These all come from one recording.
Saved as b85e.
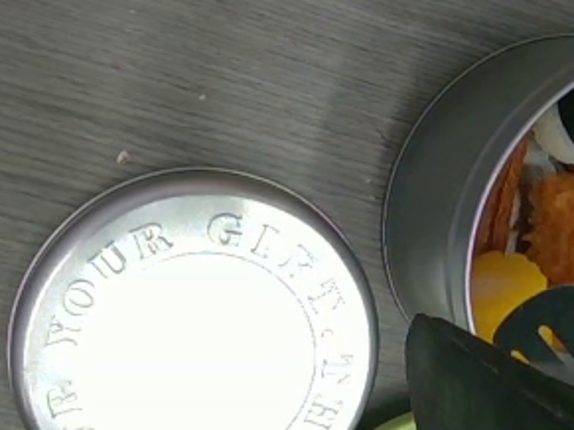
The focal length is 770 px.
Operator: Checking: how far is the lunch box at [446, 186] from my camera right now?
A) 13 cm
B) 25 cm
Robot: B)
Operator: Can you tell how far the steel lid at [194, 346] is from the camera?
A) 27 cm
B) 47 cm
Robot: A)
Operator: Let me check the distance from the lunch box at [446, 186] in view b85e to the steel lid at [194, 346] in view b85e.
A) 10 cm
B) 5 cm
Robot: A)
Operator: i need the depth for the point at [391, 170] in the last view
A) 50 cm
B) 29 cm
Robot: B)
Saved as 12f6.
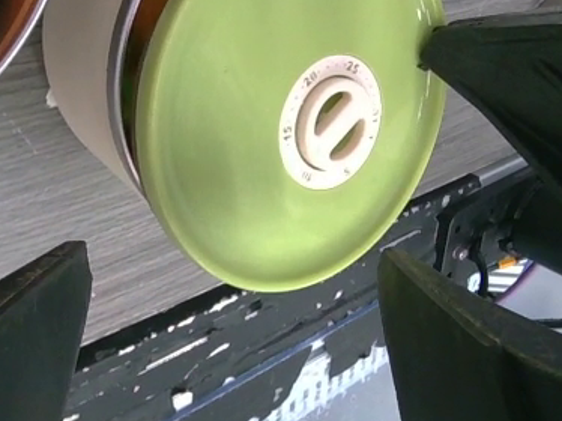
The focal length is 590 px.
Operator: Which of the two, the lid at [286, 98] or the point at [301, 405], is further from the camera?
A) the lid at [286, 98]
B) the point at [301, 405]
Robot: B)
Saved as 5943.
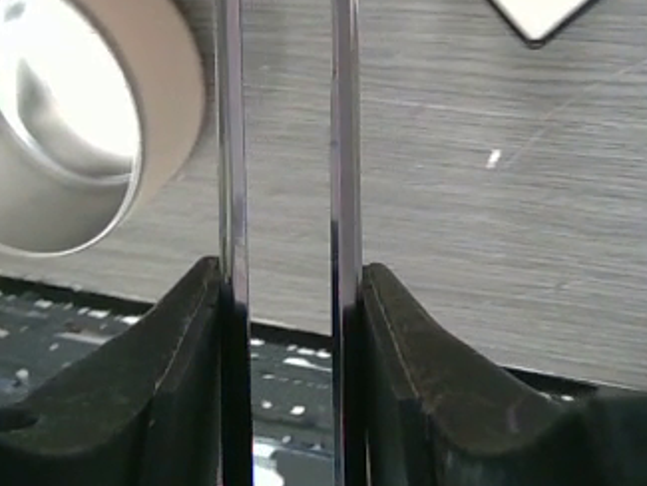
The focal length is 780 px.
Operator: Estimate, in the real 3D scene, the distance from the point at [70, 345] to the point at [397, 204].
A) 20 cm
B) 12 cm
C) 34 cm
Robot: A)
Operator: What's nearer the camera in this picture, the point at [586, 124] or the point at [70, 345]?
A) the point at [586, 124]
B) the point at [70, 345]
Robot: A)
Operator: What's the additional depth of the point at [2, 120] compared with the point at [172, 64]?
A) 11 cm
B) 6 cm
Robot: B)
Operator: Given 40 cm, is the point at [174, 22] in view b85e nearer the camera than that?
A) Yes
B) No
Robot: A)
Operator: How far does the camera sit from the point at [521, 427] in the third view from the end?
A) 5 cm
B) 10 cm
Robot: B)
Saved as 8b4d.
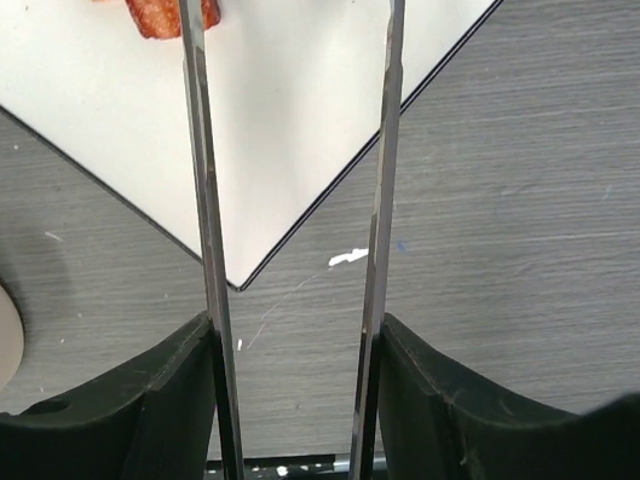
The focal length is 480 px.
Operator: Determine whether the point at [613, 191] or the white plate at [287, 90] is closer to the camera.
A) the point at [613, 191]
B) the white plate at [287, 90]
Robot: B)
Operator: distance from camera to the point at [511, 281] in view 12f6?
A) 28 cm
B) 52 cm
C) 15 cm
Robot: B)
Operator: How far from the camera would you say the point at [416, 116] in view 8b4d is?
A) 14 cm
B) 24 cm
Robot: B)
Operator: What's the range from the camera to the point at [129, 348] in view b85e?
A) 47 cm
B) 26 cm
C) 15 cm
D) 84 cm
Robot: B)
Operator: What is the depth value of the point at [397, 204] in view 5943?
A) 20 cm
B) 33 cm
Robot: B)
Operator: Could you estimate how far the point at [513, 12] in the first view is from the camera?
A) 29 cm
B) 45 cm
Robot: A)
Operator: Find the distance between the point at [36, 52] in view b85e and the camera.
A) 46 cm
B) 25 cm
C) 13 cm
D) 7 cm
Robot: B)
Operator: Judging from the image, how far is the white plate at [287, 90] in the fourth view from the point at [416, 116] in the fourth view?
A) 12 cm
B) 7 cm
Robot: B)
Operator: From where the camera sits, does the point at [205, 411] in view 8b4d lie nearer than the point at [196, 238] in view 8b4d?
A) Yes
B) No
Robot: A)
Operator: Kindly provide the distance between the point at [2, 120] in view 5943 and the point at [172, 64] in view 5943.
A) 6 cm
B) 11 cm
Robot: B)
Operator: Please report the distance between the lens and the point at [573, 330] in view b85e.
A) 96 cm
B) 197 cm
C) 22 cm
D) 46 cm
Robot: C)
